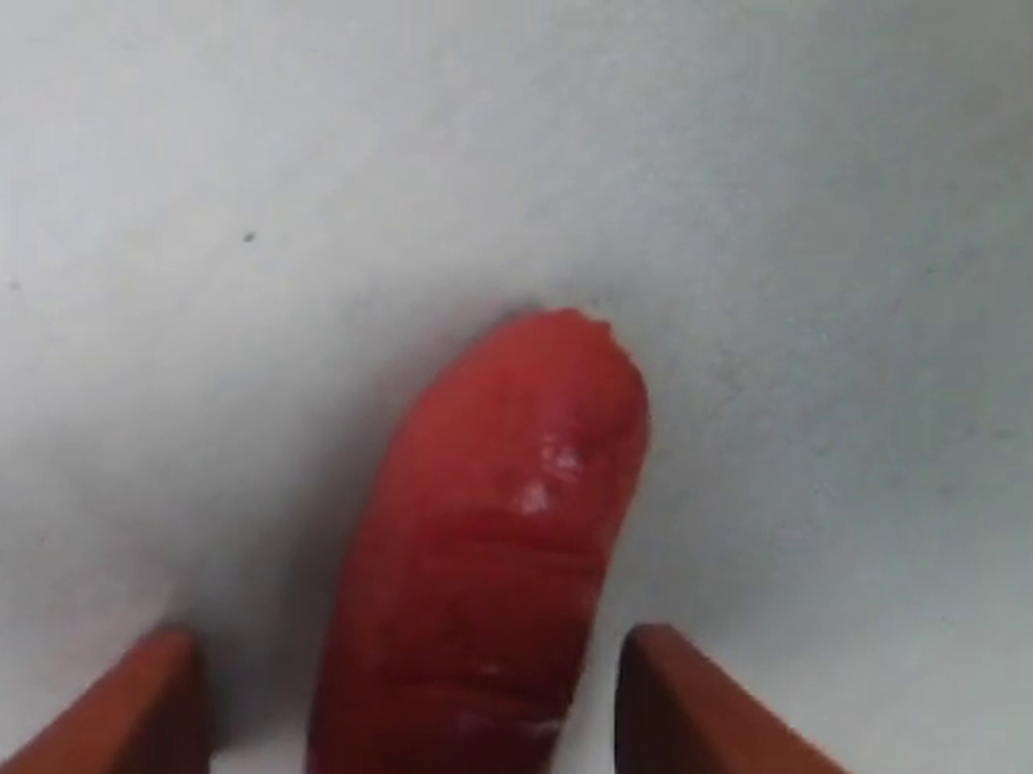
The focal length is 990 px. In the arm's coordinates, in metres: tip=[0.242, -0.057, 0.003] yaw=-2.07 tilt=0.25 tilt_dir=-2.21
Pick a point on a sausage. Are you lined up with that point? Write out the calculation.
Sausage: at (504, 494)
Going straight down, the gripper lands at: (413, 706)
Error right in the image ≈ 0.004 m
Error up in the image ≈ 0.034 m
Image right, in the arm's axes = (cos(yaw), sin(yaw)) = (cos(-2.07), sin(-2.07)) = (-0.479, -0.878)
Image up, in the arm's axes = (-sin(yaw), cos(yaw)) = (0.878, -0.479)
Move = error right · image right + error up · image up = 0.004 · (-0.479, -0.878) + 0.034 · (0.878, -0.479) = (0.028, -0.020) m
Target = tip + move = (0.242, -0.057) + (0.028, -0.020) = (0.270, -0.077) m
Length of the move = √(0.028² + (-0.020)²) = 0.034 m
Lined up (within 0.02 m)? 0.034 ≥ 0.02, so no
